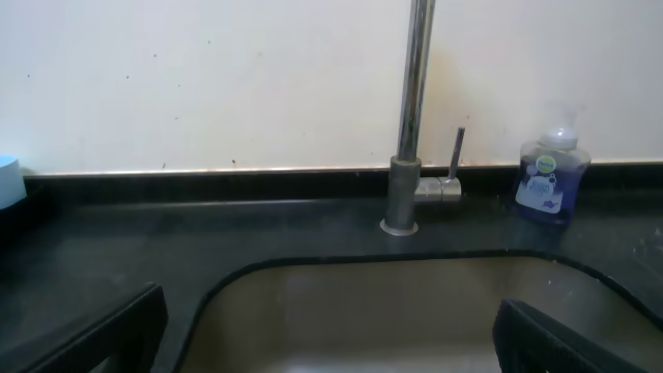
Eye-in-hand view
### Find the depth of the faucet at pixel (x=415, y=114). (in centimetres)
38.8

### Which one is more in the foreground, the point at (x=635, y=155) or the soap bottle at pixel (x=553, y=177)?
soap bottle at pixel (x=553, y=177)

### Given the point at (x=566, y=28) and the point at (x=608, y=338), return the one closer to the camera.
point at (x=608, y=338)

### Depth order question: does the point at (x=574, y=91) come after the point at (x=433, y=354) going away from the camera? (yes/no)
Yes

### What's the length of the vector from the faucet at pixel (x=415, y=114) to the point at (x=574, y=91) (centimetres)?
30.3

### does the camera sit more than 94 cm from the point at (x=262, y=128)
(yes/no)
No

### What's the distance from my viewpoint to the point at (x=657, y=269) (centimetres)?
37.4

### Estimate how far the soap bottle at pixel (x=553, y=177) lies from the point at (x=635, y=155) in the physical scene. (in centimetres)
24.1

